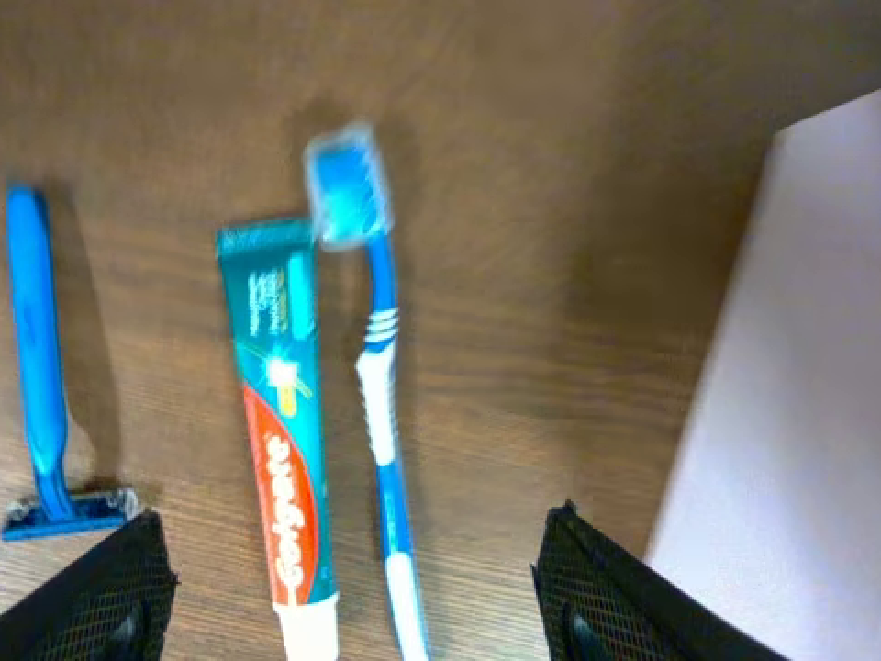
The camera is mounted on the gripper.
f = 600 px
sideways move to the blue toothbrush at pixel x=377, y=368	right: 6 mm
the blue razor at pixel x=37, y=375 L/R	left
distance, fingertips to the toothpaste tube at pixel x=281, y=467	98 mm
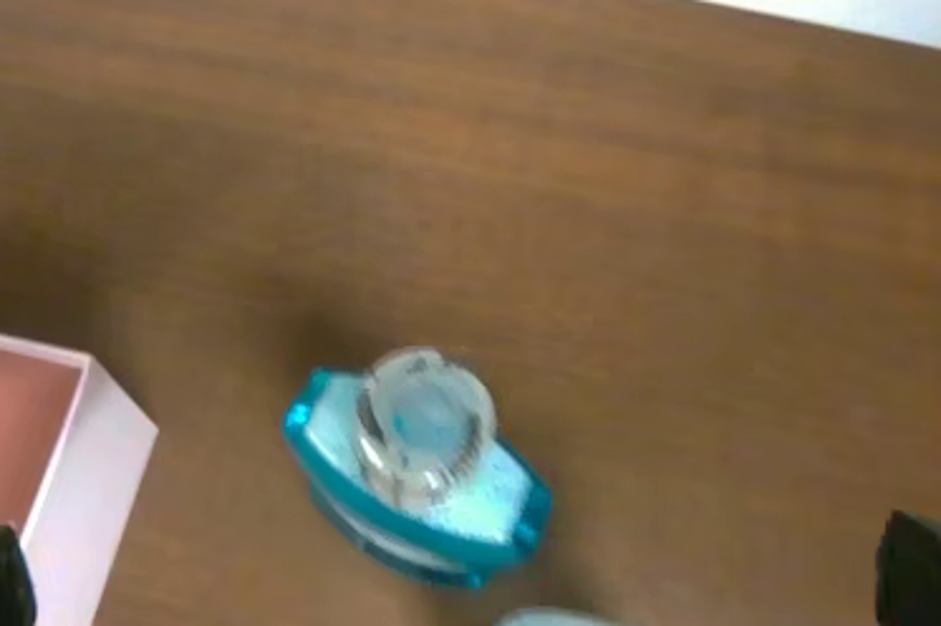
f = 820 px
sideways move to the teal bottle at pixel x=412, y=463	left: 3 mm
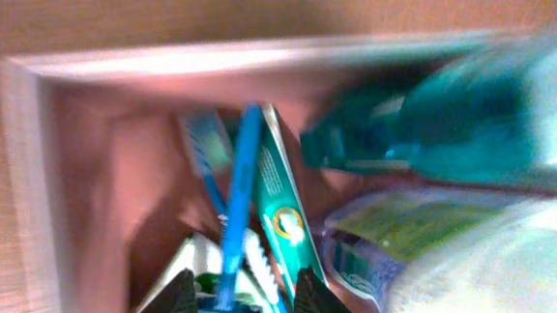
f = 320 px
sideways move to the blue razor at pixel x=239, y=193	left: 4 mm
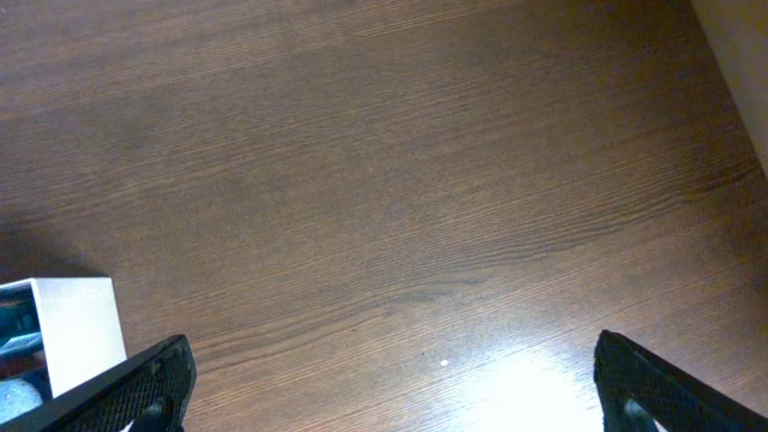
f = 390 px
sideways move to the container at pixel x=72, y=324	left: 218 mm
